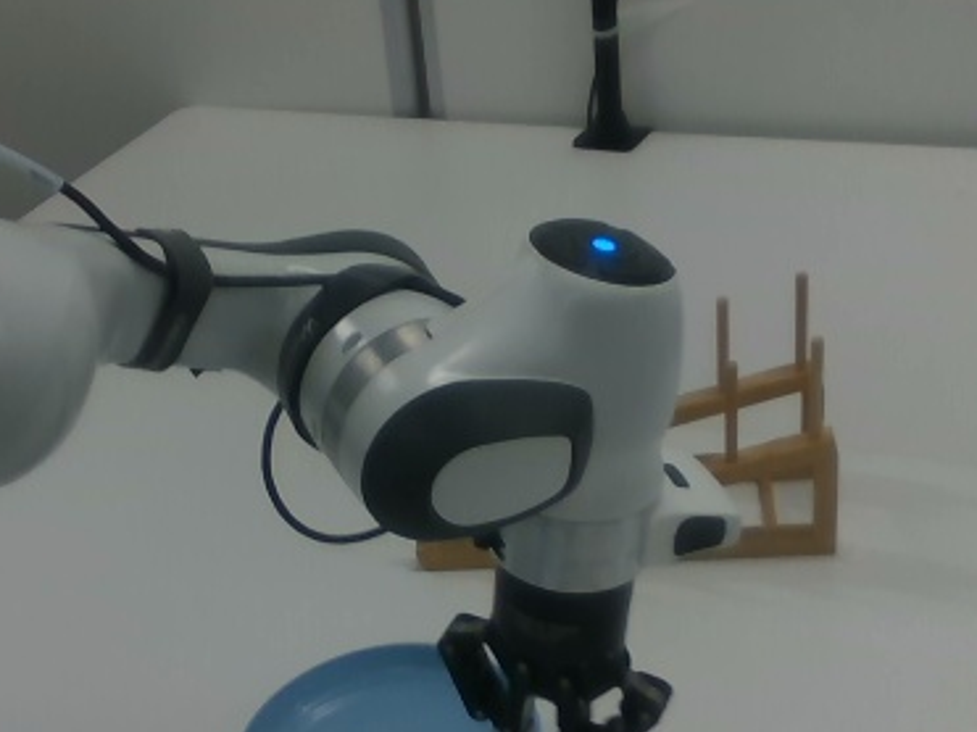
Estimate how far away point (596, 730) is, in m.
0.909
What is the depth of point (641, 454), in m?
0.764
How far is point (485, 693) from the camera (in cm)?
93.1
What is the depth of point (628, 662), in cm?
87.2
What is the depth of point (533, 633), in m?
0.834
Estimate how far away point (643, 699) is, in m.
0.867
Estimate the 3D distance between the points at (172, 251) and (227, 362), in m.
0.071
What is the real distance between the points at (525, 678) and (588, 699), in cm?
3.6
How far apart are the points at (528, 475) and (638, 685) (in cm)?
20.5
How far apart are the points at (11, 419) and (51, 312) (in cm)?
4.3
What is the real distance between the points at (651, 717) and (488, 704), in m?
0.102
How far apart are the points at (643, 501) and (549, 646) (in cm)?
10.1
